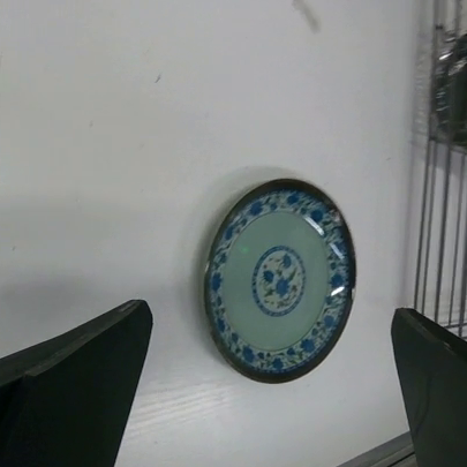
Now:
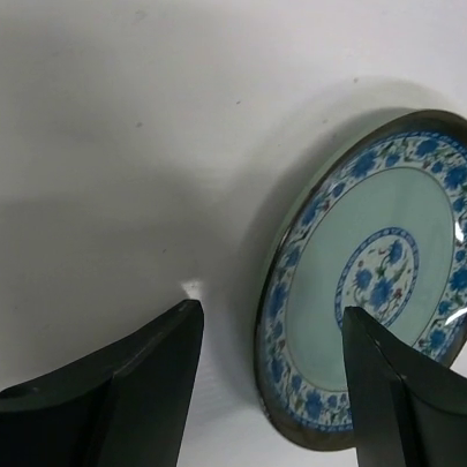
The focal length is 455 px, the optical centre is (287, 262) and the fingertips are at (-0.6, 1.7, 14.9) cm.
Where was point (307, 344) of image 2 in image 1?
[240, 314]
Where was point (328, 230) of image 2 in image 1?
[241, 245]
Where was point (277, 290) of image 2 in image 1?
[215, 276]
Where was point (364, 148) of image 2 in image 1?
[253, 199]
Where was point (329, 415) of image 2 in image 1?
[259, 363]
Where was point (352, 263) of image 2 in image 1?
[259, 266]
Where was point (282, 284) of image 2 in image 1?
[217, 273]
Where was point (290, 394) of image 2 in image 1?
[231, 344]
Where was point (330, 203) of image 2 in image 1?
[240, 229]
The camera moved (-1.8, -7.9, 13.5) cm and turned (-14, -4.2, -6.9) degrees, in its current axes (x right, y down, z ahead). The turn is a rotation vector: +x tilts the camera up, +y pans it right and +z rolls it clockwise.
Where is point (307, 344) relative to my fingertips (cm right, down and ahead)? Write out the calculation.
In image 1: (240, 314)
Lens distortion: small
With the camera's turn undone = (240, 314) rotated by (14, 4.2, 6.9) degrees = (274, 198)
Parallax in y = 198 - 344 = -146 px
Pixels from centre = 198 - 262 = -64 px
Depth = (focal length * move down - pixels from centre * move ahead) / parallax = (455 * (-7.9) - (-64) * 13.5) / (-146) = (-3594.5 - (-864)) / (-146) = -2730.5 / (-146) = 18.7 cm
Right of the camera = (x - centre x) * depth / focal length = (307 - 287) * 18.7 / 455 = 0.8 cm
Down from the camera = (y - centre y) * depth / focal length = (344 - 262) * 18.7 / 455 = 3.4 cm
From the fingertips = (right, down, depth) - fingertips = (0.8, 3.4, 18.7) - (-0.6, 1.7, 14.9) = (1.4, 1.7, 3.8) cm
Between the fingers? no
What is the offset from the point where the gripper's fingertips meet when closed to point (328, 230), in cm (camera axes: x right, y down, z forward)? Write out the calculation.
In image 1: (241, 245)
Lens distortion: small
With the camera's turn undone = (241, 245) rotated by (14, 4.2, 6.9) degrees = (283, 127)
Parallax in y = 127 - 230 = -103 px
Pixels from centre = 127 - 262 = -135 px
Depth = (focal length * move down - pixels from centre * move ahead) / parallax = (455 * (-7.9) - (-135) * 13.5) / (-103) = (-3594.5 - (-1822.5)) / (-103) = -1772 / (-103) = 17.2 cm
Right of the camera = (x - centre x) * depth / focal length = (328 - 287) * 17.2 / 455 = 1.5 cm
Down from the camera = (y - centre y) * depth / focal length = (230 - 262) * 17.2 / 455 = -1.2 cm
From the fingertips = (right, down, depth) - fingertips = (1.5, -1.2, 17.2) - (-0.6, 1.7, 14.9) = (2.1, -2.9, 2.3) cm
Between the fingers? no
